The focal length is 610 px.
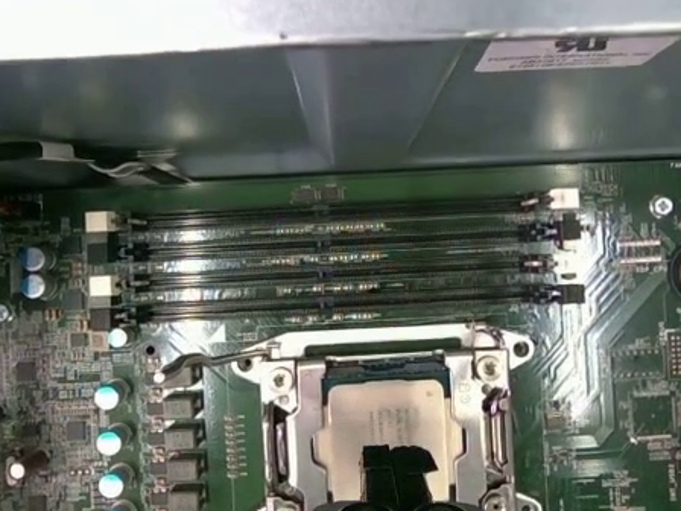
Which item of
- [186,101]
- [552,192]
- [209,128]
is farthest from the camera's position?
[552,192]

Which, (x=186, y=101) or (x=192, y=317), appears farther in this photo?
(x=192, y=317)

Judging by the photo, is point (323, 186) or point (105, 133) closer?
point (105, 133)

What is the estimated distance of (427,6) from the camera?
0.058m

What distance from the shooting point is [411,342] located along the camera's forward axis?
8.04 inches

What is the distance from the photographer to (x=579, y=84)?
0.116 m

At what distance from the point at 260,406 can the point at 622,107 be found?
14.4cm

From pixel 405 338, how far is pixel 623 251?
0.268 ft

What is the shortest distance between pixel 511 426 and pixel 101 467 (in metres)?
0.140

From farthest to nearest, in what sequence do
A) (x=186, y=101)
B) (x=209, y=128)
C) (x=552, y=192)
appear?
(x=552, y=192) → (x=209, y=128) → (x=186, y=101)

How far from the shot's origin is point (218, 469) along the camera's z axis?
0.678 ft

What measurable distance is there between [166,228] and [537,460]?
0.149 m

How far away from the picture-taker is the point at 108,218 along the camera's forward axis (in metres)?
0.190

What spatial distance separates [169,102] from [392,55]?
58 mm

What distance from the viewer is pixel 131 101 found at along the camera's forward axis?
0.428 feet

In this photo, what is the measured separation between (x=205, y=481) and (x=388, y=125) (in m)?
0.137

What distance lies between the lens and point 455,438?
0.655ft

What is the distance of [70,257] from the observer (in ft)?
0.680

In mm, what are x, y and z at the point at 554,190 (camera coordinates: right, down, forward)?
(68, -21, 190)

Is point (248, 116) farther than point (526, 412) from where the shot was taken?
No

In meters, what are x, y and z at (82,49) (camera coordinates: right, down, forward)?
(-0.025, -0.020, 0.058)

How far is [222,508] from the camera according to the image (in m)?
0.207

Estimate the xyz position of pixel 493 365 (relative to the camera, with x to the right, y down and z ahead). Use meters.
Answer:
(0.051, 0.037, 0.201)
